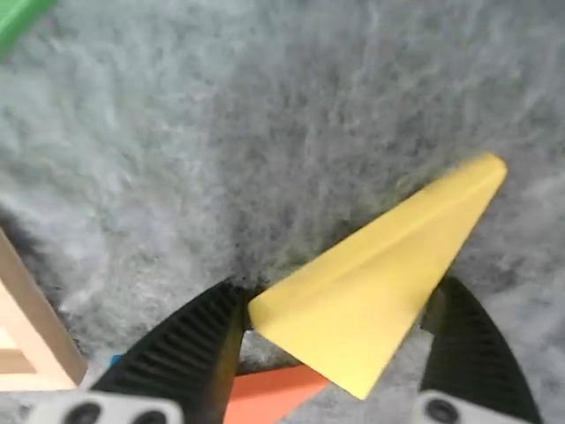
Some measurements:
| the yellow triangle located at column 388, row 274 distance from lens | 104 mm |
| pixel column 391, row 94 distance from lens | 86 mm |
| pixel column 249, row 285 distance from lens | 121 mm |
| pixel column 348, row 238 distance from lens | 108 mm |
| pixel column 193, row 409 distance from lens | 77 mm |
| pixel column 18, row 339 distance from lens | 126 mm |
